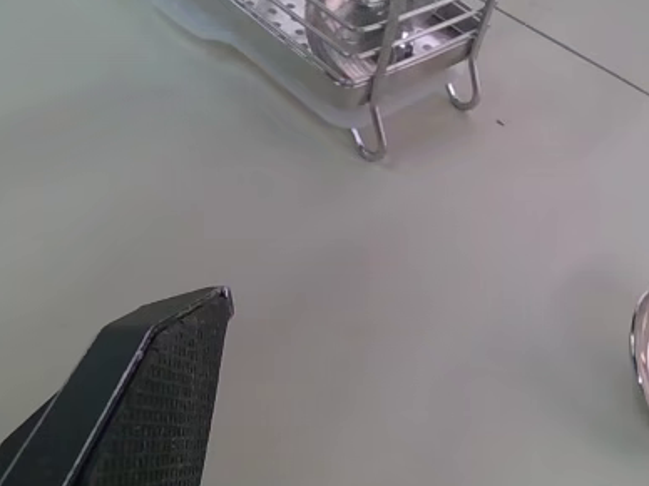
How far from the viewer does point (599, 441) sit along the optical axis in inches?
7.06

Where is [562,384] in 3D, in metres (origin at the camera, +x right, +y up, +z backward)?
(0.071, -0.042, -0.191)

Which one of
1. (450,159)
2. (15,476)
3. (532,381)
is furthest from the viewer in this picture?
(450,159)

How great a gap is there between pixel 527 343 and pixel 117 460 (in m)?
0.16

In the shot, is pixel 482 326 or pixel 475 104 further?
pixel 475 104

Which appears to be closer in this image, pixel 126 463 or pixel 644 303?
pixel 126 463

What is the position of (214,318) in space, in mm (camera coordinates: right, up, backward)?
(-16, -11, -98)

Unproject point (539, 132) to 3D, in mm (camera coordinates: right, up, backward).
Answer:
(90, 46, -274)

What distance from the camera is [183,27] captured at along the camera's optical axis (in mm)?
286

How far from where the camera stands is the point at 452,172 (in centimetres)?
25.0

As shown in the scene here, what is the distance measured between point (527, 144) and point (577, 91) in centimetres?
5.4

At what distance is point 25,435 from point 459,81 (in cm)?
25.6

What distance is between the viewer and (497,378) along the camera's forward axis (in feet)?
0.62

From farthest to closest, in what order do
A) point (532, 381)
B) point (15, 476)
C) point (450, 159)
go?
point (450, 159)
point (532, 381)
point (15, 476)

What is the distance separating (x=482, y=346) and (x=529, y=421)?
26 millimetres

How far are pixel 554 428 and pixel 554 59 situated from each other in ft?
0.65

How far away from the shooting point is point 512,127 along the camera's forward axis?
0.898 feet

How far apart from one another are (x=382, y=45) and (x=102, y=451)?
0.20 m

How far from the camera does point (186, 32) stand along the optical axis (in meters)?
0.28

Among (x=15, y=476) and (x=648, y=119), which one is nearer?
(x=15, y=476)

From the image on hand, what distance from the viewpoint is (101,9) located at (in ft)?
0.95

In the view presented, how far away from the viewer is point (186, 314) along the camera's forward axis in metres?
0.09

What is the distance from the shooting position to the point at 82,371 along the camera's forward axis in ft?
0.23
